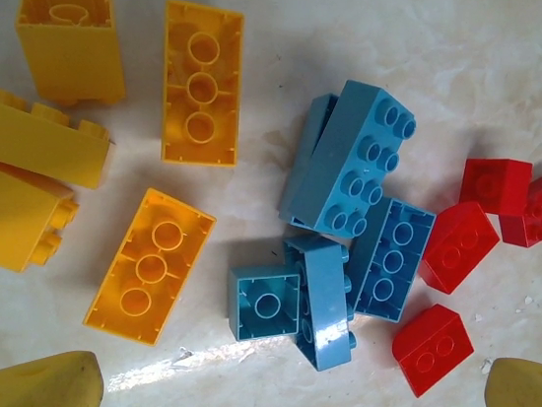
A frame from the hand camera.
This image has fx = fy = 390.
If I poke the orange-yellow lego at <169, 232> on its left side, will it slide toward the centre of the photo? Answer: Yes.
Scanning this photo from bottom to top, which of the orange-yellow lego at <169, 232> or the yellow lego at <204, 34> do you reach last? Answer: The yellow lego.
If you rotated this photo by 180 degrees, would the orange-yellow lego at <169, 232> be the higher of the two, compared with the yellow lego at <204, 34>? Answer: Yes.
